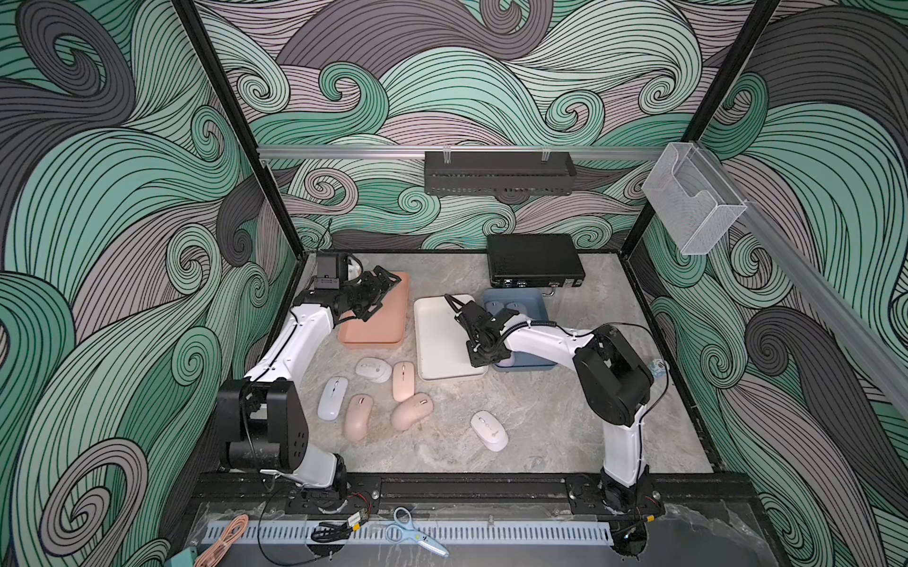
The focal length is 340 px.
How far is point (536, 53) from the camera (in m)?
0.802
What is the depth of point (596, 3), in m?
0.734
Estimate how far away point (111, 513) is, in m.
0.577
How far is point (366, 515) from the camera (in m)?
0.714
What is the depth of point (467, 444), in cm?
82.2
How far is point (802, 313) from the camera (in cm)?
65.9
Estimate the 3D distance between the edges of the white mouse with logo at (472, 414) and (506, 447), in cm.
10.7
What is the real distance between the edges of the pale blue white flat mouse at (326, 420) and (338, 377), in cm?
10.6
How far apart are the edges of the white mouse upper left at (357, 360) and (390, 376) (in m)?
0.110
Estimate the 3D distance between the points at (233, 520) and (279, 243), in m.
0.778
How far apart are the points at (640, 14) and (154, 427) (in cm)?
132.0
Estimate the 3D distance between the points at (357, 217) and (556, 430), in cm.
87.7
